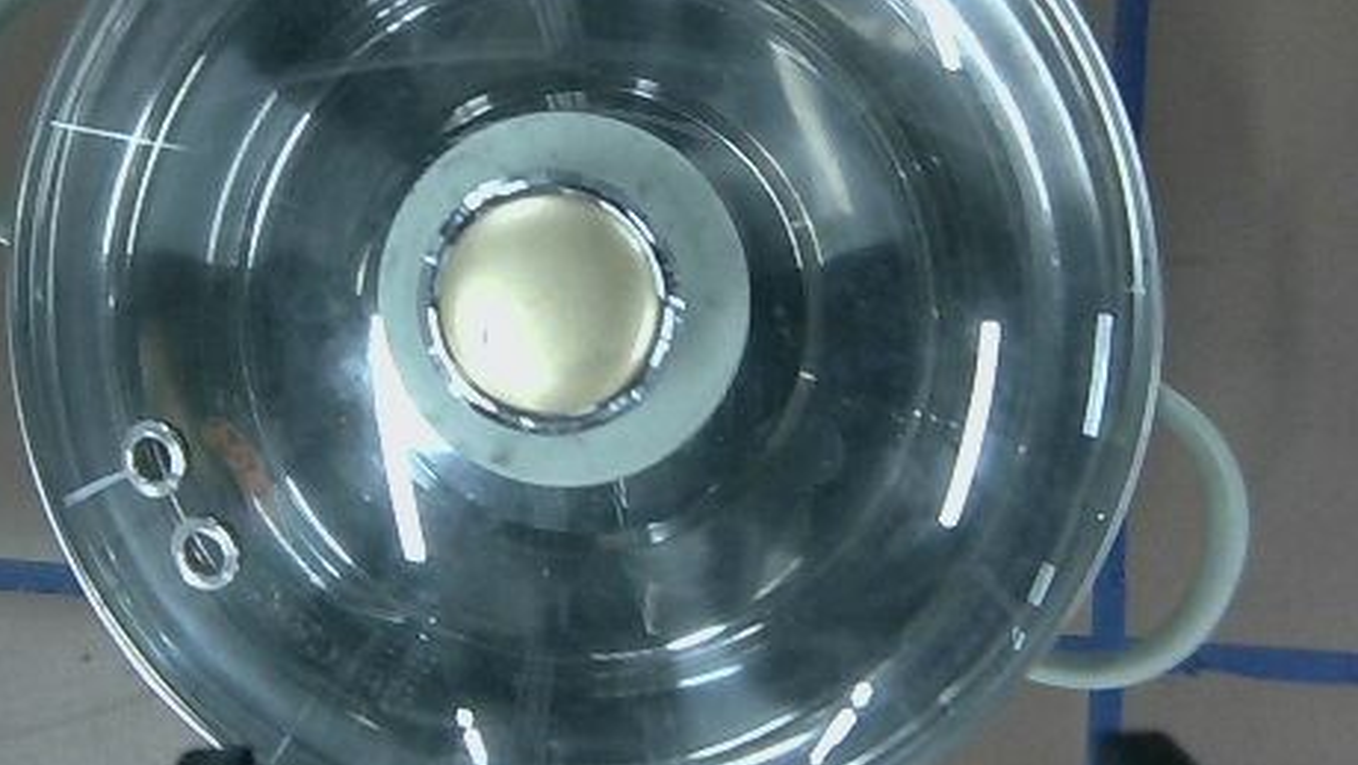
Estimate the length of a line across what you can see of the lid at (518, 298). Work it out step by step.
Real size ≈ 24.5 cm
Edge pixels: (13, 298), (1155, 298)
Apparent size = 1155 - 13 = 1142 px
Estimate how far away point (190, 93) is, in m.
0.32
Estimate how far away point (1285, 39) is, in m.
0.41
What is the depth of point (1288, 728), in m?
0.41
